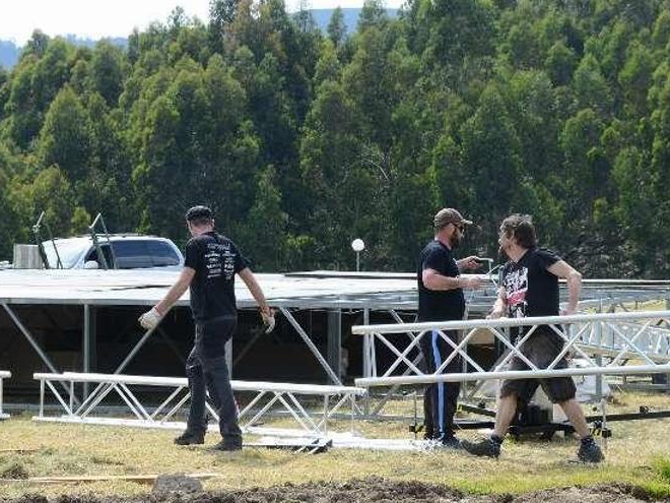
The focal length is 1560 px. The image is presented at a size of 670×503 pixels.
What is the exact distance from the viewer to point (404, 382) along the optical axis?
10720mm

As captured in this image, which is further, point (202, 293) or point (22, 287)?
point (22, 287)

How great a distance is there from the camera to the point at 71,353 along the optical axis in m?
18.9

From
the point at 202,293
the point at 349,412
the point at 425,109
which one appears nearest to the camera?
the point at 202,293

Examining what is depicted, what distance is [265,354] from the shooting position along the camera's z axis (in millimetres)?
19544

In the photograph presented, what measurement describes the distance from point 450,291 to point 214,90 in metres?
39.7

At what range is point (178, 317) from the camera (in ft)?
66.6

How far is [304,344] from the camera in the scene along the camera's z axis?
65.3 feet

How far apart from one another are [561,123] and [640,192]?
15.8 ft

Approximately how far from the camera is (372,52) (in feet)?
163

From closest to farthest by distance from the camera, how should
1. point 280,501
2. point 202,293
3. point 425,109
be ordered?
point 280,501
point 202,293
point 425,109

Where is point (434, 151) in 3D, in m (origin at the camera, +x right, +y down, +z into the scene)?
(3.03, -3.01, 47.17)

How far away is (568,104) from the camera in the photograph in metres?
49.8

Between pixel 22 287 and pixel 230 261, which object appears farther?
pixel 22 287

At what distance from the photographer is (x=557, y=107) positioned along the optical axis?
4946 cm

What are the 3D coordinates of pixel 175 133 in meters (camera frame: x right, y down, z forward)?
(-5.14, -3.79, 50.05)

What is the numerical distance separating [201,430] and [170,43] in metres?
50.4

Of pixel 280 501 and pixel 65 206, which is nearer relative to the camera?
pixel 280 501

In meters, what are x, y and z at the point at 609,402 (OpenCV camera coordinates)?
(2.70, 1.49, 15.31)

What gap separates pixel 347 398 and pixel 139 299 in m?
2.45

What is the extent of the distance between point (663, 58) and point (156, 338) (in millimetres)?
32444

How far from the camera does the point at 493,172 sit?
153ft

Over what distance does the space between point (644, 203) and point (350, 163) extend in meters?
9.43
